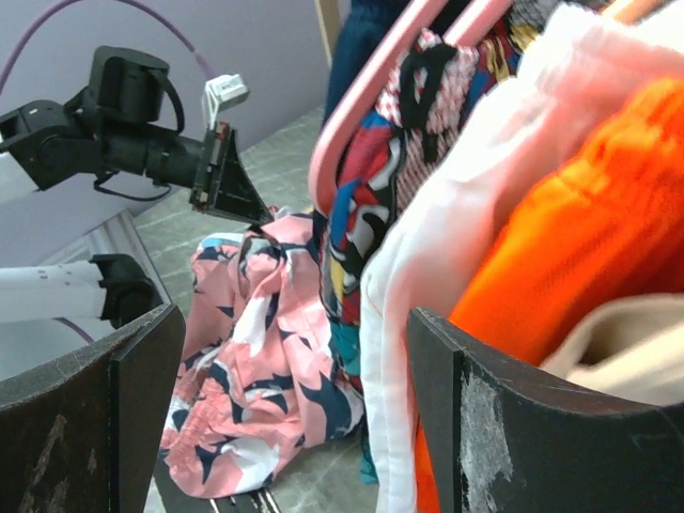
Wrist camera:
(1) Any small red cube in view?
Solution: nope
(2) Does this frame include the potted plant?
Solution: nope
